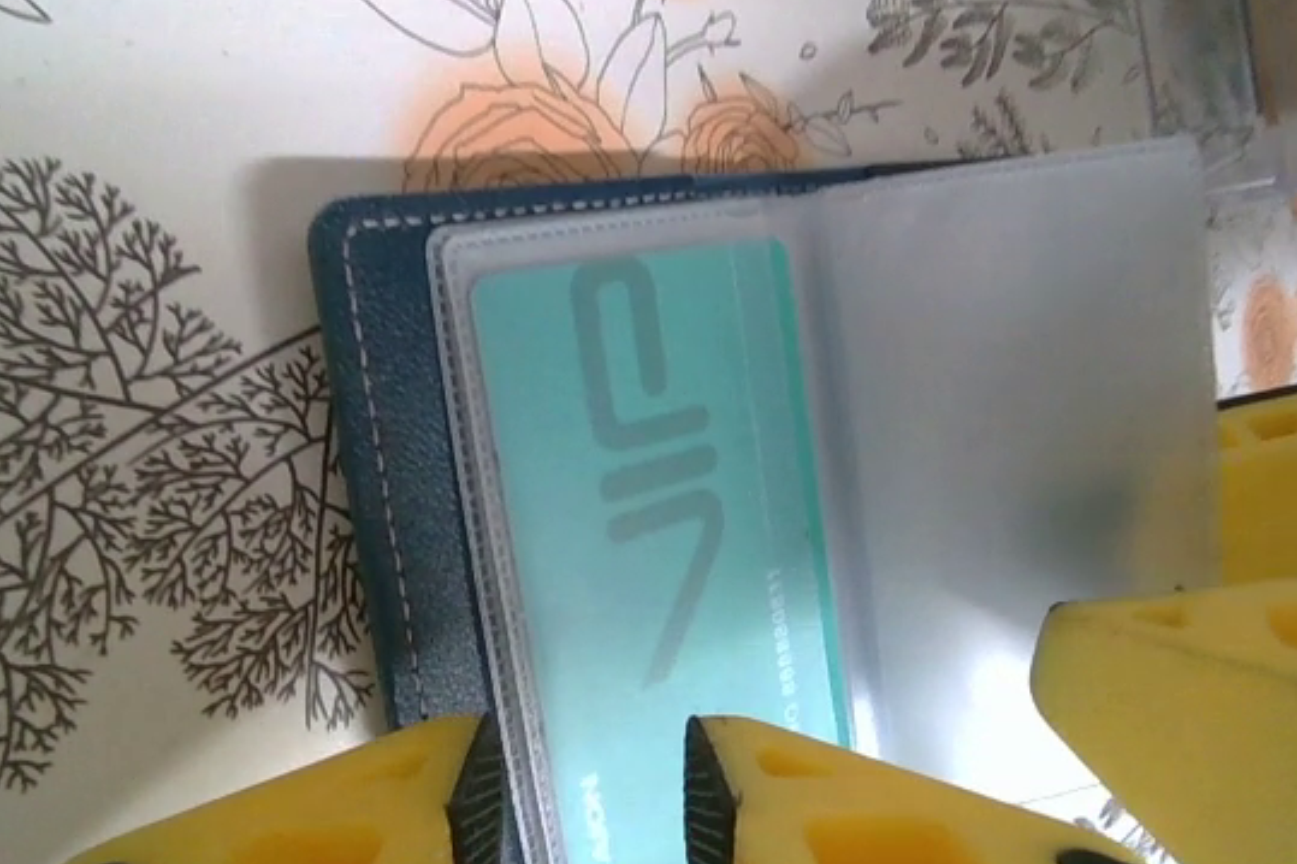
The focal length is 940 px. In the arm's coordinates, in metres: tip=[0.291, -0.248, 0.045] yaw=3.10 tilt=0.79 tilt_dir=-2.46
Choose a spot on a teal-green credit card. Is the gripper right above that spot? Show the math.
Teal-green credit card: pixel (665, 487)
Where the gripper would land: (484, 712)
Offset right in the image ≈ 0.027 m
Offset up in the image ≈ 0.026 m
Image right, in the arm's axes = (cos(yaw), sin(yaw)) = (cos(3.10), sin(3.10)) = (-0.999, 0.042)
Image up, in the arm's axes = (-sin(yaw), cos(yaw)) = (-0.042, -0.999)
Move = offset right × image right + offset up × image up = 0.027 × (-0.999, 0.042) + 0.026 × (-0.042, -0.999) = (-0.028, -0.025) m
Target = tip + move = (0.291, -0.248) + (-0.028, -0.025) = (0.263, -0.273) m
Distance to move = √((-0.028)² + (-0.025)²) = 0.038 m
Lined up (within 0.02 m)? 0.038 ≥ 0.02, so no
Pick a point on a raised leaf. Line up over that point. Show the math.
Raised leaf: pixel (1026, 388)
Where the gripper would land: (484, 712)
Offset right in the image ≈ 0.069 m
Offset up in the image ≈ 0.039 m
Image right, in the arm's axes = (cos(yaw), sin(yaw)) = (cos(3.10), sin(3.10)) = (-0.999, 0.042)
Image up, in the arm's axes = (-sin(yaw), cos(yaw)) = (-0.042, -0.999)
Move = offset right × image right + offset up × image up = 0.069 × (-0.999, 0.042) + 0.039 × (-0.042, -0.999) = (-0.071, -0.036) m
Target = tip + move = (0.291, -0.248) + (-0.071, -0.036) = (0.220, -0.284) m
Distance to move = √((-0.071)² + (-0.036)²) = 0.080 m
Lined up to begin with (within 0.02 m)? 0.080 ≥ 0.02, so no
